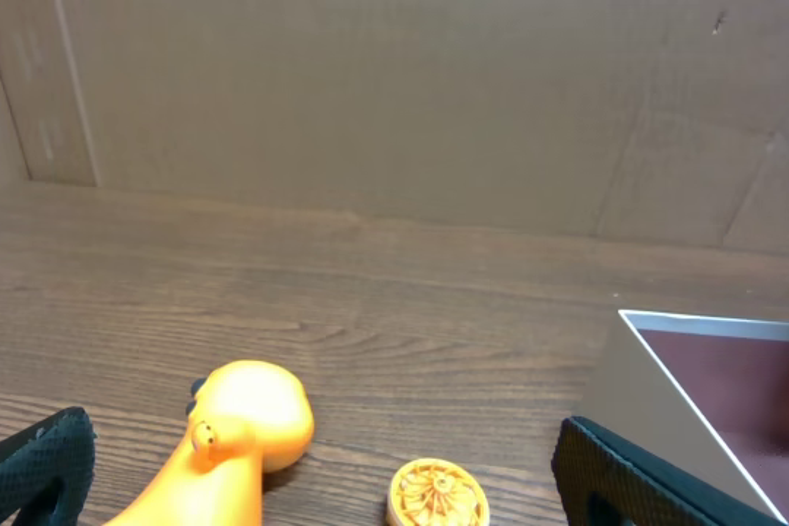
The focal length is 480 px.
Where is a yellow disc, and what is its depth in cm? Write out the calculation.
Pixel: (434, 491)
Edges: (389, 492), (482, 492)
Apparent size = 482 - 389 = 93 px
True size ≈ 4.9 cm
Distance from the camera = focal length × true size / apparent size = 480 × 4.9 / 93 = 25.3 cm
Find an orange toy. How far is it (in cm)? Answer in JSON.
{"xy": [249, 430], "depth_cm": 23.1}
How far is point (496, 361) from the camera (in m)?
0.376
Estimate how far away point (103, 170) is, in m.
0.649
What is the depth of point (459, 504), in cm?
24.1
